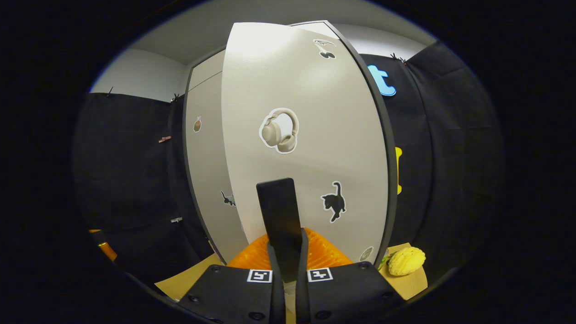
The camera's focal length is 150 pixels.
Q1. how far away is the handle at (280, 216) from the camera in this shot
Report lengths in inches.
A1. About 4.6 inches

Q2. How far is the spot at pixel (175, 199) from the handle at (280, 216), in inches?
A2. About 41.8 inches

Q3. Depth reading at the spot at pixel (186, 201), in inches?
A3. About 31.5 inches

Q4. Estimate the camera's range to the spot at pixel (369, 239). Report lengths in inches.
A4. About 6.5 inches

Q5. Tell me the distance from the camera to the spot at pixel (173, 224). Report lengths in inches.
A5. About 30.3 inches

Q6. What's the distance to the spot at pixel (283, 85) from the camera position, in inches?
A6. About 5.6 inches

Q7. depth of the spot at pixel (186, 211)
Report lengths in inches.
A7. About 31.4 inches

